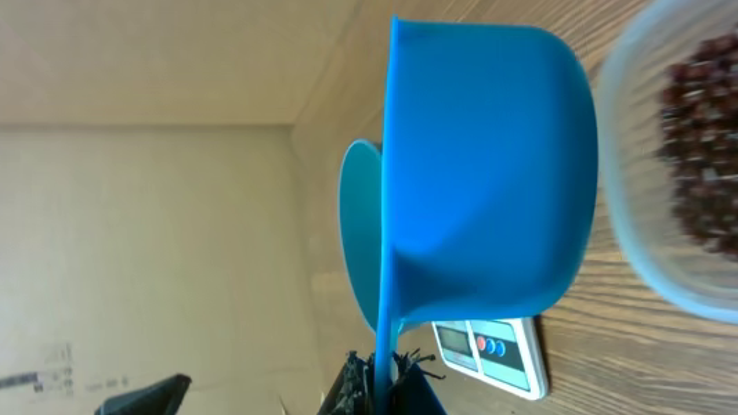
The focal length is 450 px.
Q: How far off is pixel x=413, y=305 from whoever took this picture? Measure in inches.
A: 3.7
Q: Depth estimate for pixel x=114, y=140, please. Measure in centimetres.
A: 102.8
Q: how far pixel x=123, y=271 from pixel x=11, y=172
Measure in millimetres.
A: 294
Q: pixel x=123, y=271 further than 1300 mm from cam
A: No
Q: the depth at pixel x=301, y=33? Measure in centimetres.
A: 71.2
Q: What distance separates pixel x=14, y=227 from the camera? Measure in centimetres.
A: 95.5
